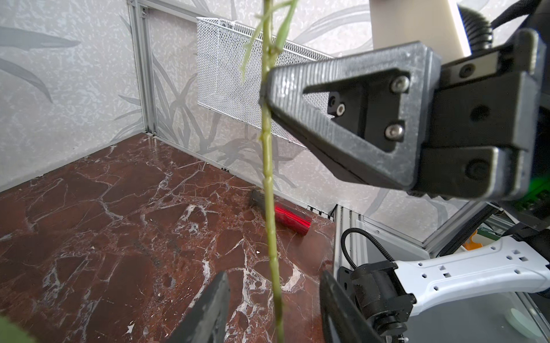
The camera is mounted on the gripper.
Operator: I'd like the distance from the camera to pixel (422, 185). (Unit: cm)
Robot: 9.3
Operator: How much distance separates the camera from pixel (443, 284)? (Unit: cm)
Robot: 28.6
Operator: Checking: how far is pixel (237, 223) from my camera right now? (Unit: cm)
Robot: 49.4
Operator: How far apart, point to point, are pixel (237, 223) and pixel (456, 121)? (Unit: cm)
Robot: 46.6
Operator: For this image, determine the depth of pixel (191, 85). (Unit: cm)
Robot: 61.4
